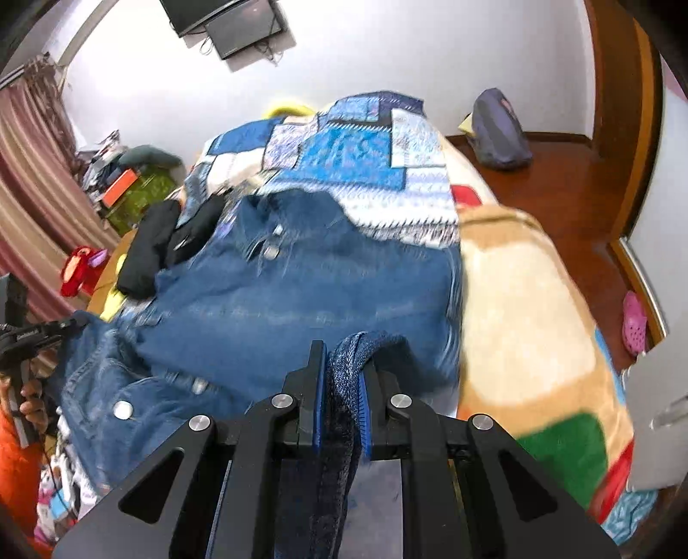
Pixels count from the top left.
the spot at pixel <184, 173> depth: 163.5 centimeters
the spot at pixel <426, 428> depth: 6.3 centimeters
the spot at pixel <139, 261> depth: 46.5 centimeters
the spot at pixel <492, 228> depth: 31.2 centimeters
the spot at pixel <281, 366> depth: 23.2 centimeters
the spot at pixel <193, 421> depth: 6.2 centimeters
